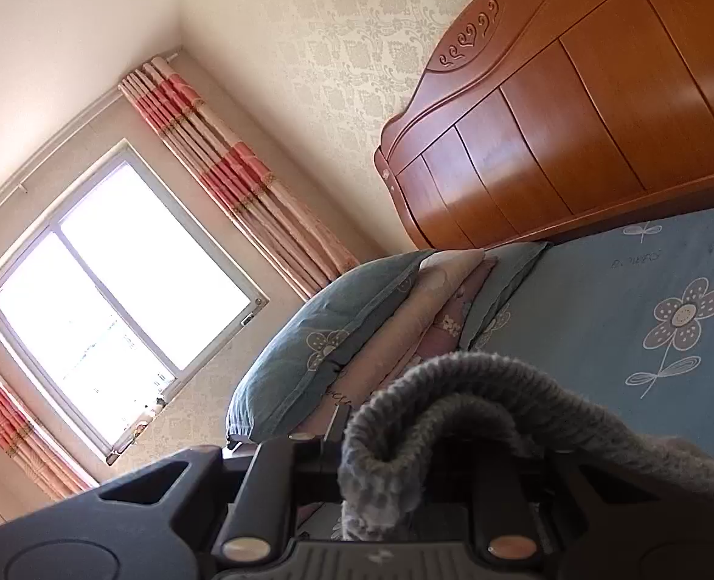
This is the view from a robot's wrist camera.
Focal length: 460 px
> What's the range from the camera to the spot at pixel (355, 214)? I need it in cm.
About 265.6 cm from the camera.
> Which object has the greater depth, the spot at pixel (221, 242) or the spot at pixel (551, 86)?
The spot at pixel (221, 242) is further.
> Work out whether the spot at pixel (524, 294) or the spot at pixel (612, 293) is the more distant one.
The spot at pixel (524, 294) is the more distant one.
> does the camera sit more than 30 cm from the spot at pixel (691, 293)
yes
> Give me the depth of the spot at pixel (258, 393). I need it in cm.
Roughly 101.2 cm.
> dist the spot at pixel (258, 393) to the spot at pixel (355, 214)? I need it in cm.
About 179.4 cm.
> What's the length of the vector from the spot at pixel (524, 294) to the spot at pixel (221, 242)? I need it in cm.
I get 194.9 cm.
